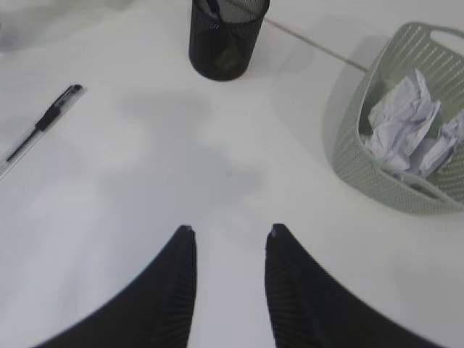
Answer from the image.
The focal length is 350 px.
The left/right gap between the gripper fingers and the basket seen at 409,193 measures 17.9 centimeters right.
The left/right gap between the gripper fingers and the pen measures 18.2 centimeters left.
The fingertips would draw even with the basket seen at 409,193 after a forward move of 19.9 centimeters.
The fingertips would draw even with the pen after a forward move of 29.6 centimeters.
